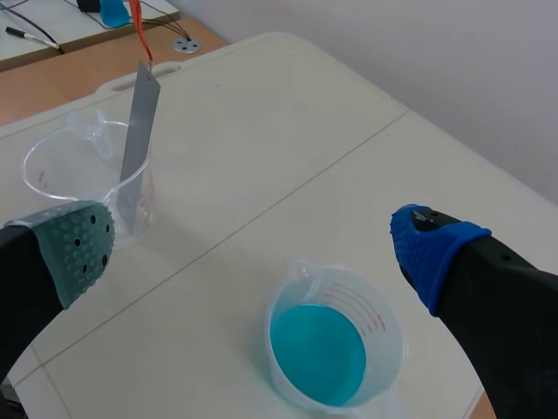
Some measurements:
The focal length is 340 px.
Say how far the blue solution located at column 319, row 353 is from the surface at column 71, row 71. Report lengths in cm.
Around 83.3 cm.
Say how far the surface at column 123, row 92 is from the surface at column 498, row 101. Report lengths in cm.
Around 56.0 cm.
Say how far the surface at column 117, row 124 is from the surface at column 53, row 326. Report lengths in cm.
Around 17.3 cm.
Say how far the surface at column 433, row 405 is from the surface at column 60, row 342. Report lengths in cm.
Around 30.6 cm.
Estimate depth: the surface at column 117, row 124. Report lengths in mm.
It's 288 mm away.
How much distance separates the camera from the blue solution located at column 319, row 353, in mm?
The camera is 279 mm from the blue solution located at column 319, row 353.
